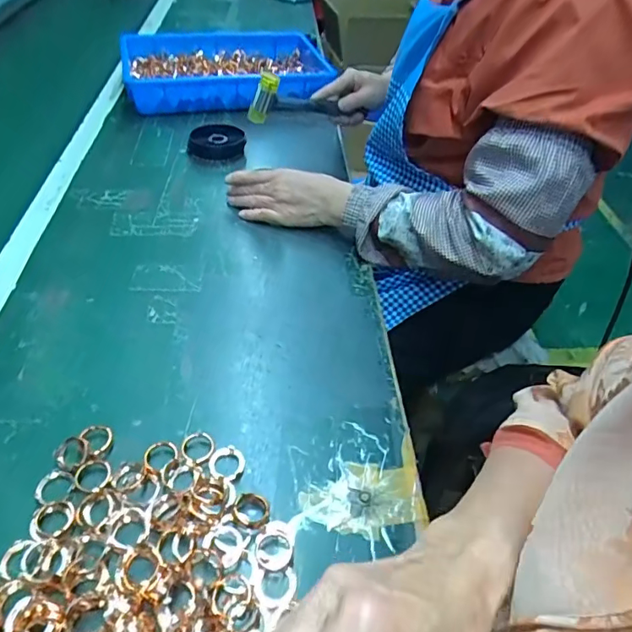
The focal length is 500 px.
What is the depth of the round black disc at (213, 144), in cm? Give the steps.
Endpoints: (187, 140), (246, 143)
Actual size ≈ 9.1 cm
Apparent size = √((246 - 187)² + (143 - 140)²) = 59 px
Distance = focal length × actual size / apparent size = 500 × 9.1 / 59 = 77.1 cm
